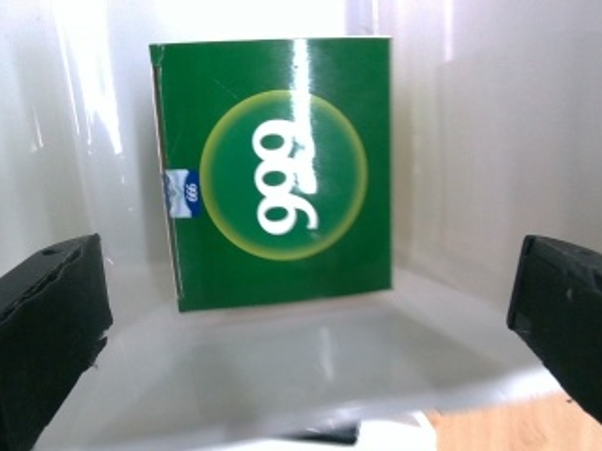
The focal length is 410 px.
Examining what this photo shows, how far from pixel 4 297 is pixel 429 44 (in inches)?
8.50

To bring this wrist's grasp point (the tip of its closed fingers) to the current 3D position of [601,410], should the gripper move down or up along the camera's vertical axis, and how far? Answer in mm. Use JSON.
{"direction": "down", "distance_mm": 25}

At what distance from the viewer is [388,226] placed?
143 mm

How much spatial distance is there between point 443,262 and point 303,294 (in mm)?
124

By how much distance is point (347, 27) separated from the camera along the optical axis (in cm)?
20.3

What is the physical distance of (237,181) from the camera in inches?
5.14

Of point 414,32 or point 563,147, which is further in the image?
point 563,147

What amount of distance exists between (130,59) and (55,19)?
0.119 feet

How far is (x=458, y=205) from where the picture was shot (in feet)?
0.765

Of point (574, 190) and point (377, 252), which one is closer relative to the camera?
point (377, 252)

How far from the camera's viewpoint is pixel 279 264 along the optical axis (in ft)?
0.456

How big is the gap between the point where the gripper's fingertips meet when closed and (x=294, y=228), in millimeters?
26

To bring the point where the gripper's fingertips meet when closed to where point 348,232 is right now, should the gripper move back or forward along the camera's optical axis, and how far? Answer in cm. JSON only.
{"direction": "forward", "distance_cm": 2.8}

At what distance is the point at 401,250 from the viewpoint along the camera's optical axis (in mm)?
231

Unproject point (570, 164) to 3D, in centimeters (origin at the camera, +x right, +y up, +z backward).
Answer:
(15.3, 3.5, -24.2)

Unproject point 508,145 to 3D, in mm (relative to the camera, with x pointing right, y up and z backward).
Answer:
(114, 44, -232)

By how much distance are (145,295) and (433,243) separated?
0.521ft

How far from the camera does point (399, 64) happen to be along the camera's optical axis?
0.696 ft

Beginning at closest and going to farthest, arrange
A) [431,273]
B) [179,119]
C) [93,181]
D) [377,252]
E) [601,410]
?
1. [601,410]
2. [179,119]
3. [377,252]
4. [93,181]
5. [431,273]

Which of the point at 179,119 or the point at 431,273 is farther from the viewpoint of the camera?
the point at 431,273

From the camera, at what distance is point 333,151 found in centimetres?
13.5

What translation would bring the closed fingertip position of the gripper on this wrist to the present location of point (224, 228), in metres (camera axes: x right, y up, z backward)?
(-0.026, 0.005, -0.020)

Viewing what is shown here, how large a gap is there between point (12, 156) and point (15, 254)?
4.8 cm

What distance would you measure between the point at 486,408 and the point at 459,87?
0.194 m

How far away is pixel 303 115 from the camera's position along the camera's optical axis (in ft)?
0.427

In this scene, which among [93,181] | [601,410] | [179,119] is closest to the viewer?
[601,410]

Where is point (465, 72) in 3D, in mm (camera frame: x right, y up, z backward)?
(86, 81, -220)
